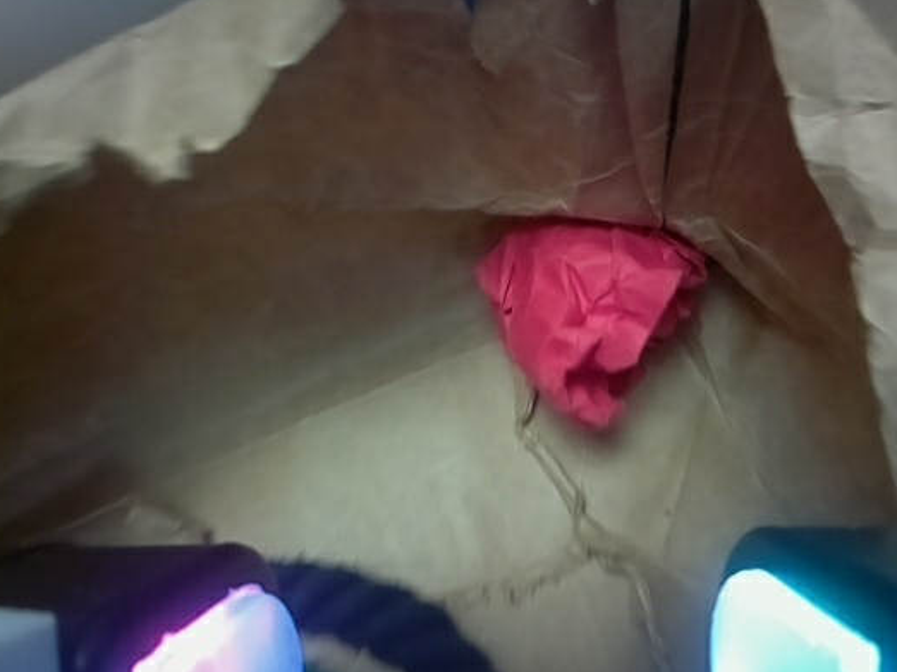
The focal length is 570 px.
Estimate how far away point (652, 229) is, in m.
0.129
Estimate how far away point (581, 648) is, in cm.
14.0
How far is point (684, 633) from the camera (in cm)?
14.1
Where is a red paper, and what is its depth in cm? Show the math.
Pixel: (583, 291)
Edge pixels: (525, 373), (629, 227)
Span in the image = √((629 - 525)² + (373 - 227)²) = 179 px
True span ≈ 4.0 cm
Distance from the camera = focal length × true span / span in the image = 570 × 4.0 / 179 = 12.7 cm
